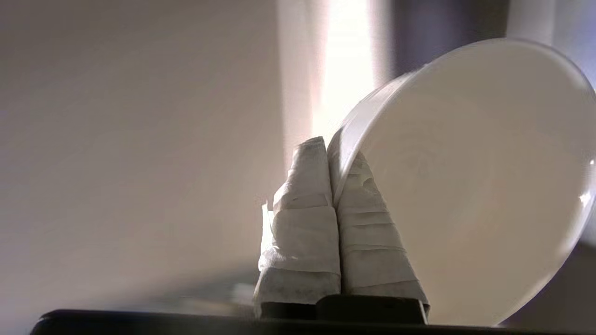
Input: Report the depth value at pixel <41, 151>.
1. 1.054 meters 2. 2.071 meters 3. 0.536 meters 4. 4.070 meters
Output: 3
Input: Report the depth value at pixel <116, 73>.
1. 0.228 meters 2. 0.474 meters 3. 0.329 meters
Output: 2
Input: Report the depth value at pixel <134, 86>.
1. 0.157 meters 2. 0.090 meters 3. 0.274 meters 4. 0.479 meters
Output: 4
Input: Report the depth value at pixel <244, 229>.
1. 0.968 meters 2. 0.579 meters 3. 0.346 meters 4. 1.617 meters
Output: 2
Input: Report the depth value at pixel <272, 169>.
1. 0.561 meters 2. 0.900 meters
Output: 1
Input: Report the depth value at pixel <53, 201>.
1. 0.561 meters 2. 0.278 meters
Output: 1
